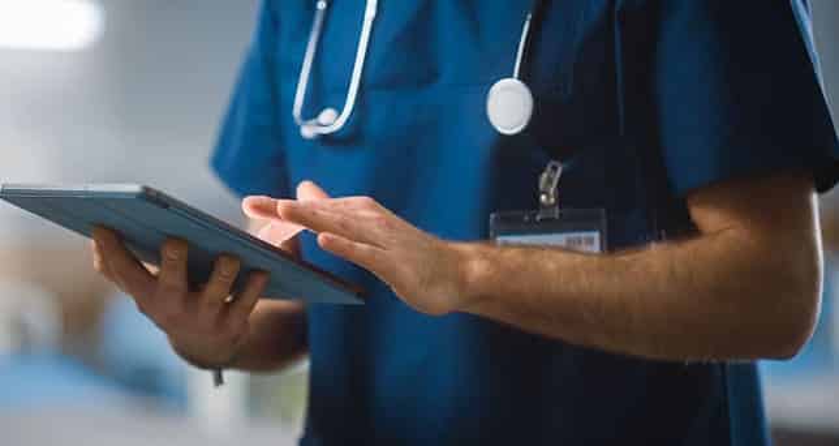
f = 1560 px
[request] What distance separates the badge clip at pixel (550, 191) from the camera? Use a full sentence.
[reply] From the viewpoint of this photo, the badge clip at pixel (550, 191) is 1.30m away.
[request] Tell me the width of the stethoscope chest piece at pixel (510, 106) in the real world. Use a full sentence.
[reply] The stethoscope chest piece at pixel (510, 106) is roughly 0.05m across.
